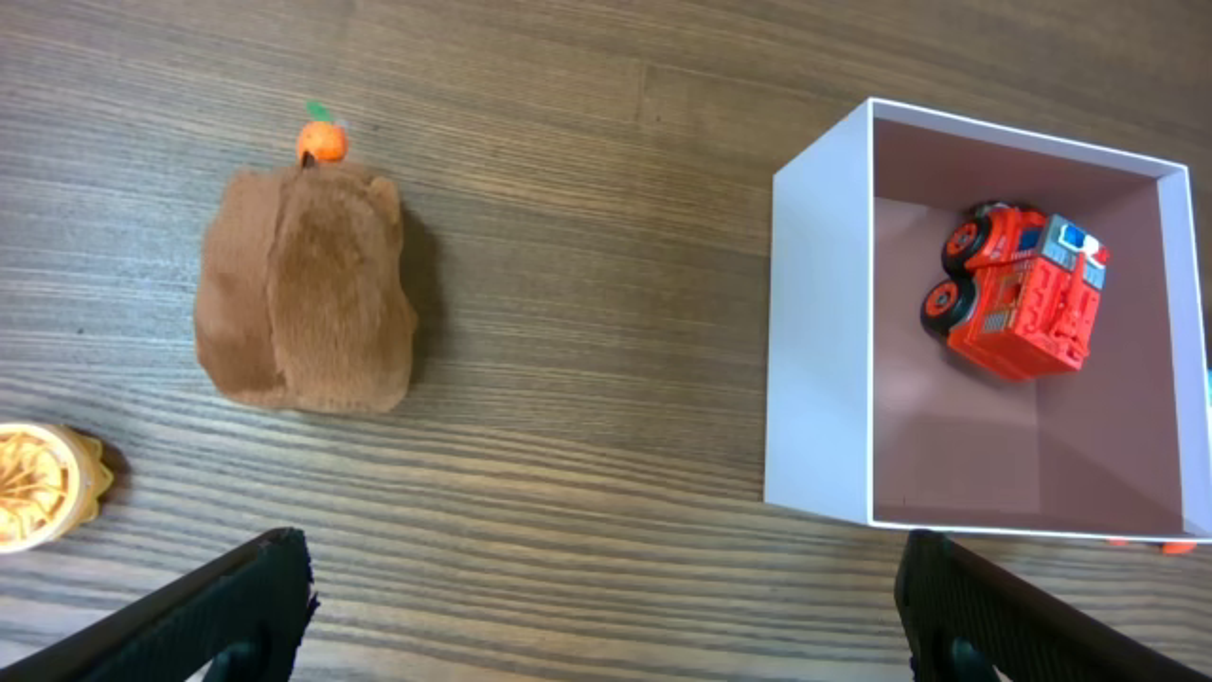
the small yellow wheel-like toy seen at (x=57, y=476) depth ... 25 cm
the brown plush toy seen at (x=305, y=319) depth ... 22 cm
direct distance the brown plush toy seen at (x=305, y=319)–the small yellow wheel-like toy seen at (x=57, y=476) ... 14 cm
